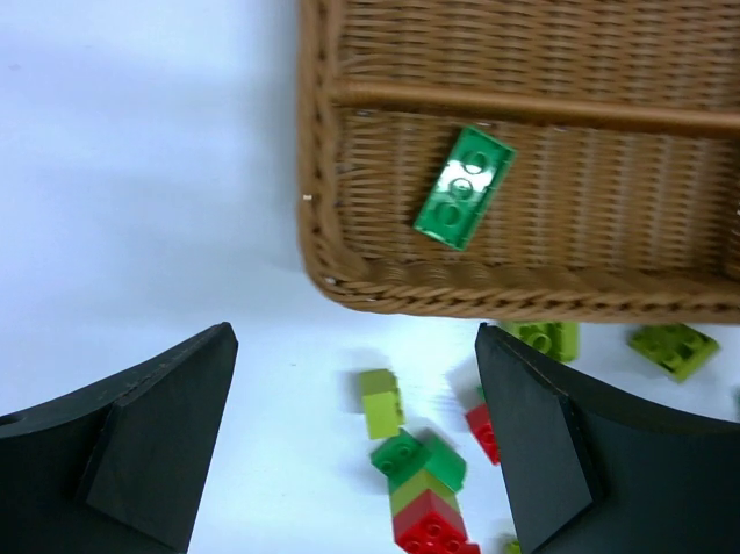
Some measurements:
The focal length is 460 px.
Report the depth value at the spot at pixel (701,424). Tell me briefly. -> The distance between the lens and the spot at pixel (701,424) is 0.066 metres.
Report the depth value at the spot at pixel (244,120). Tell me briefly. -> The distance between the lens and the spot at pixel (244,120) is 0.261 metres.
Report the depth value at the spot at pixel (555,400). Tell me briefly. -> The distance between the lens and the spot at pixel (555,400) is 0.087 metres.
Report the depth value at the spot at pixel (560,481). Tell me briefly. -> The distance between the lens and the spot at pixel (560,481) is 0.086 metres.
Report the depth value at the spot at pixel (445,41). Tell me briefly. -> The distance between the lens and the spot at pixel (445,41) is 0.251 metres.
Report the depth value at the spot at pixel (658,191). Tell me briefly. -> The distance between the lens and the spot at pixel (658,191) is 0.278 metres.
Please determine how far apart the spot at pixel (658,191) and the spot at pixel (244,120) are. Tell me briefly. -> Going straight from the spot at pixel (658,191) to the spot at pixel (244,120) covers 0.254 metres.
